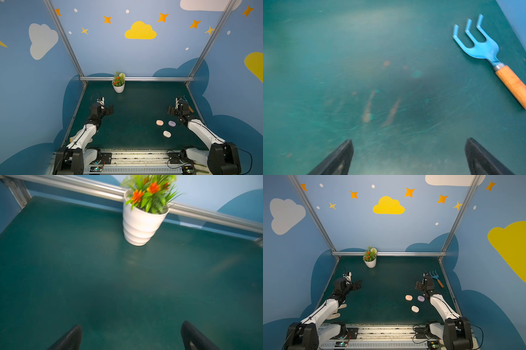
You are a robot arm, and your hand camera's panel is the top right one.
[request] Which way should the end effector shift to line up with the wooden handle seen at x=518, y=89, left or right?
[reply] right
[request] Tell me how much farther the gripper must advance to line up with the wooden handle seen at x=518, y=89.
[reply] about 10.8 cm
